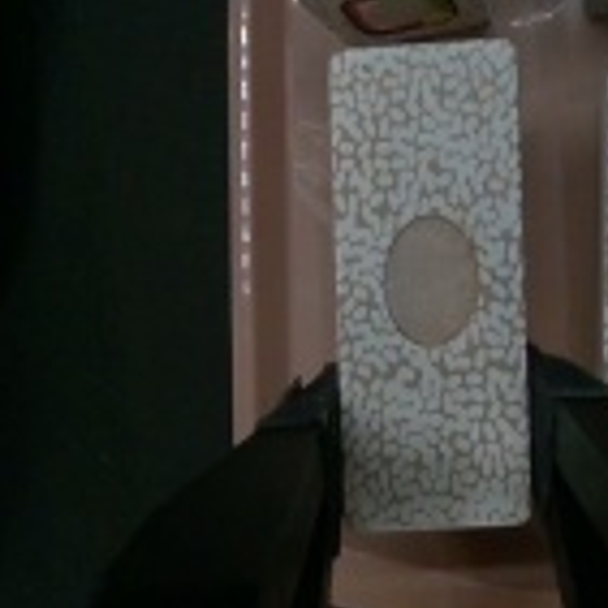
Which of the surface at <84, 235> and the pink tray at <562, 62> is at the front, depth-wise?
pink tray at <562, 62>
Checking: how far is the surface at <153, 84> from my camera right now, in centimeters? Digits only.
20.3
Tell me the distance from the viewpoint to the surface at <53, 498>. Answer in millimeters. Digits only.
223
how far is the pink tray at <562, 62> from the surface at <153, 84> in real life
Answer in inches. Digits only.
4.5
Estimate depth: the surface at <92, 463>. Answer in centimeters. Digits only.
21.7
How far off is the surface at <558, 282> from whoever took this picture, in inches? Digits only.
6.3
